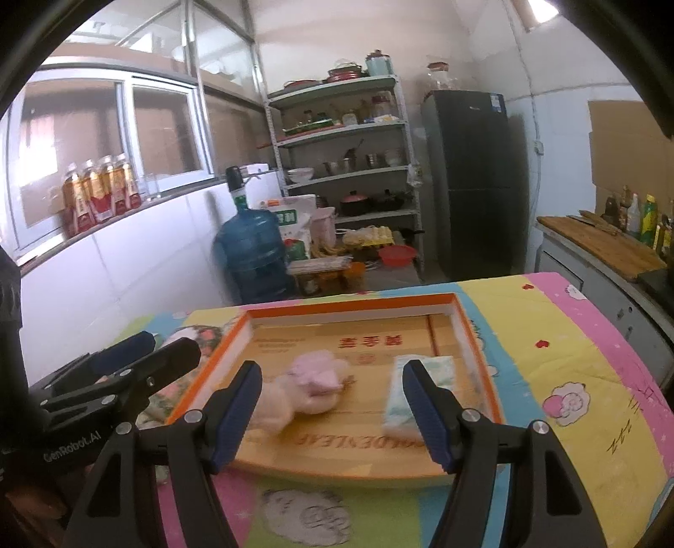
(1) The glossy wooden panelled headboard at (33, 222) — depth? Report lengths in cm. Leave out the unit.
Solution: not visible
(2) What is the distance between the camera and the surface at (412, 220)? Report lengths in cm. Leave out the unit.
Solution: 197.3
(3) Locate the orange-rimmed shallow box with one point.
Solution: (354, 302)
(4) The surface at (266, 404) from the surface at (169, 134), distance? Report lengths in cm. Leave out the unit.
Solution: 120.4
